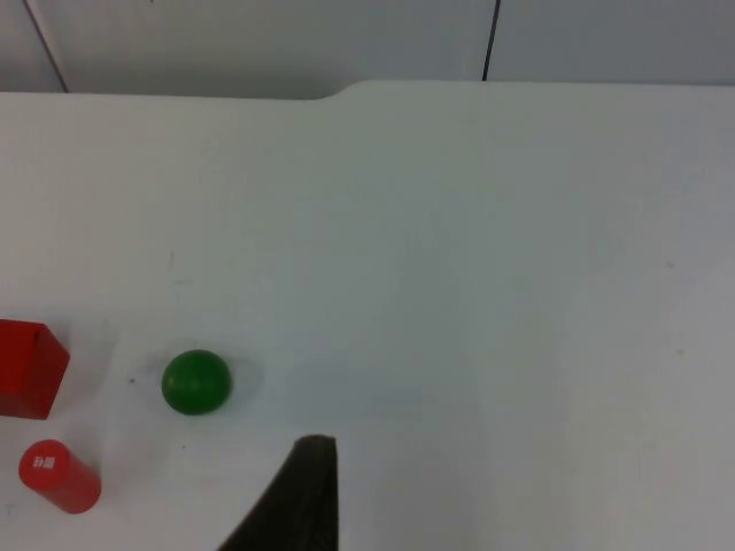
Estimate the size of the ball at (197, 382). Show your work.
True size: about 4.7 cm
Edges: (160, 382), (232, 382)
Size in the image = 232 - 160 = 72 px
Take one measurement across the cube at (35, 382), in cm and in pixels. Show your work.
True size: about 6.5 cm
Edges: (35, 323), (35, 418)
Size in the image = 418 - 323 = 95 px
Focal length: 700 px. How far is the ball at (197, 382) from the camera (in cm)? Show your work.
Distance = focal length * true size / size in the image = 700 * 4.7 / 72 = 45.7 cm
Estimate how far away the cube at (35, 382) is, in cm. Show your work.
Distance = focal length * true size / size in the image = 700 * 6.5 / 95 = 47.9 cm
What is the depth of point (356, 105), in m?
0.65
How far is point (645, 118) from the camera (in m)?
0.65
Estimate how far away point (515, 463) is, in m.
0.47
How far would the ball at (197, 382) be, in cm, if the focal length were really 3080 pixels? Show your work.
Distance = focal length * true size / size in the image = 3080 * 4.7 / 72 = 201.1 cm
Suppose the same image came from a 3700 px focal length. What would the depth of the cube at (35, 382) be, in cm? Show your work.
Distance = focal length * true size / size in the image = 3700 * 6.5 / 95 = 253.2 cm
